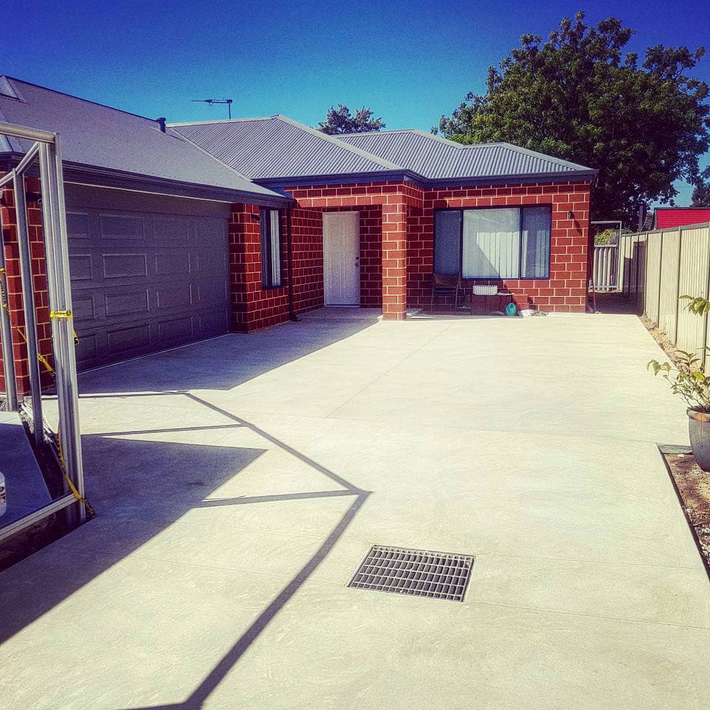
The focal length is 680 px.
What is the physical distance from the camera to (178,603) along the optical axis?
3.10 metres

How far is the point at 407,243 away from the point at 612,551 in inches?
500

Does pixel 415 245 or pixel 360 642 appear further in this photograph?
pixel 415 245

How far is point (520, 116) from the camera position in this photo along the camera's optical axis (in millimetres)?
31672

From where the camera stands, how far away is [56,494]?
4559 mm

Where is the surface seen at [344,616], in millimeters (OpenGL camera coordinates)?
(-44, -1141, -2971)

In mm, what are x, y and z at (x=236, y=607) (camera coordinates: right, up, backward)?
(-531, -1134, -3066)

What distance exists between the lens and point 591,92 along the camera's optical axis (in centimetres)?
3117

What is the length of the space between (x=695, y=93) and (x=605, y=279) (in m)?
16.6

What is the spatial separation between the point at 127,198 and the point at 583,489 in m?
7.29

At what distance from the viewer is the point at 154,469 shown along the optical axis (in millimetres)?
4965

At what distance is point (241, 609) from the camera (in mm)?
3041

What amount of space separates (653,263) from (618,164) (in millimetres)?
19390

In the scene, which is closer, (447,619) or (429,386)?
(447,619)

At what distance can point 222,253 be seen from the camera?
1217 centimetres

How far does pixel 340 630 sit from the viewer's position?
287 centimetres

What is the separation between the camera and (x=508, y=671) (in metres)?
2.56

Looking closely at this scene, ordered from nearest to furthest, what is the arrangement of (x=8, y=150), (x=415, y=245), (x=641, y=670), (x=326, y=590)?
1. (x=641, y=670)
2. (x=326, y=590)
3. (x=8, y=150)
4. (x=415, y=245)

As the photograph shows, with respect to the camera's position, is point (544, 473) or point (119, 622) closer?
point (119, 622)

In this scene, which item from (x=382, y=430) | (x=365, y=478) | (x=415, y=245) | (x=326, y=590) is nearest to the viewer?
(x=326, y=590)

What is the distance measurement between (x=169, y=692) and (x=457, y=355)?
25.3ft

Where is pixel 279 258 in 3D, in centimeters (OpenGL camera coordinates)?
(-161, 204, -1446)

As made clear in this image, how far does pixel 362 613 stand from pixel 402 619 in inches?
7.0
